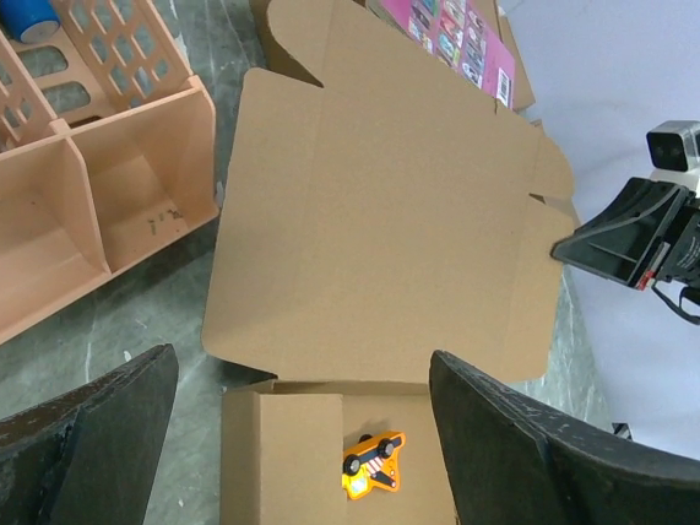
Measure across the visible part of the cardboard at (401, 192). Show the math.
Physical size ≈ 23.3 cm
Edges: (369, 379), (425, 53)
Size in pixels = sqrt((425 - 369)^2 + (379 - 53)^2) = 331 px
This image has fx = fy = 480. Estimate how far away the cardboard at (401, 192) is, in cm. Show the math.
Distance from the camera = focal length * physical size / size in pixels = 480 * 23.3 / 331 = 33.8 cm
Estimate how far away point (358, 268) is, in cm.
31.4
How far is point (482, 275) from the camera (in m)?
0.40
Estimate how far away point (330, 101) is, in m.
0.29
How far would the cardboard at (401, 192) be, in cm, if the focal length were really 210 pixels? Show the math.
Distance from the camera = focal length * physical size / size in pixels = 210 * 23.3 / 331 = 14.8 cm
